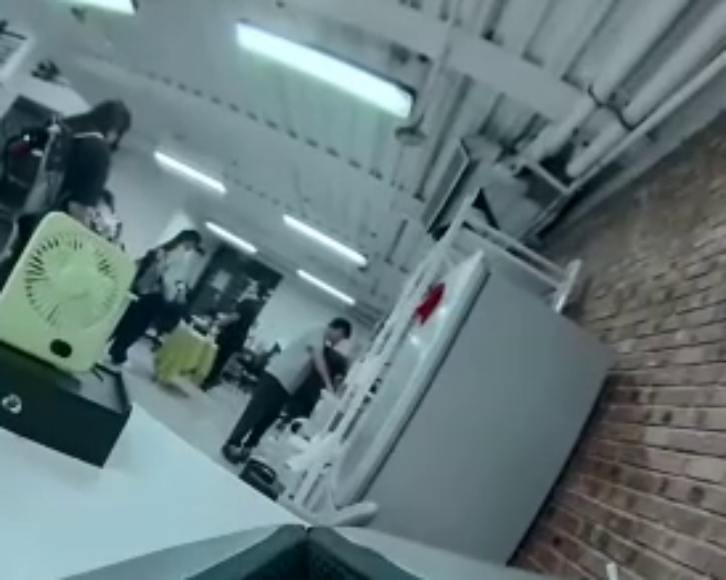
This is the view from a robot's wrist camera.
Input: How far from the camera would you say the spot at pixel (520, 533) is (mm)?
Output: Around 1033 mm
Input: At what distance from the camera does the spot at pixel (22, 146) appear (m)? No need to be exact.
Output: Around 1.21 m
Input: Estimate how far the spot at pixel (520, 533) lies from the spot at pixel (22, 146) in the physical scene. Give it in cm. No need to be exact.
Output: Around 221 cm
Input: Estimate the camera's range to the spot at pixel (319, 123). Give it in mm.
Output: Around 3507 mm
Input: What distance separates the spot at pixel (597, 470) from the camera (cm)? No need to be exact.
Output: Around 104 cm
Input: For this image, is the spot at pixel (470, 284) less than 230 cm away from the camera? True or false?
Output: True
